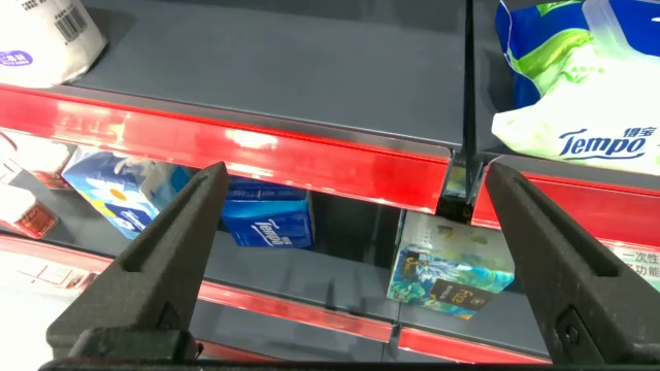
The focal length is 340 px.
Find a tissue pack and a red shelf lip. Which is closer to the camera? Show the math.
Tissue pack: at (452, 271), depth ≈ 43.0 cm
Red shelf lip: at (420, 341), depth ≈ 55.2 cm
Comparison: 43.0 < 55.2
Closer: tissue pack
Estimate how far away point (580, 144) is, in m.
0.172
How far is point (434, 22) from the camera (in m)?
0.293
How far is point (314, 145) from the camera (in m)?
0.234
